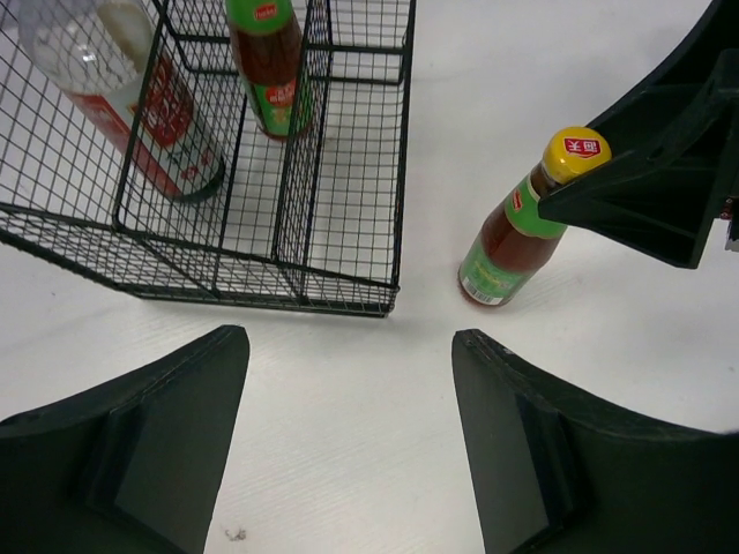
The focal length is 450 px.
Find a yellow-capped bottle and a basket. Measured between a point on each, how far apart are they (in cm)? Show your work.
Yellow-capped bottle: at (516, 241), depth: about 28.5 cm
Basket: at (298, 231), depth: about 41.0 cm
Difference in the image plane: about 15.7 cm
Depth difference = 41.0 - 28.5 = 12.5 cm
Total distance = sqrt(difference in the image plane^2 + depth difference^2) = sqrt(15.7^2 + 12.5^2) = 20.1 cm
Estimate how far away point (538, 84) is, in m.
0.46
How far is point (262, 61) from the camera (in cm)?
30.6
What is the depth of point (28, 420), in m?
0.07
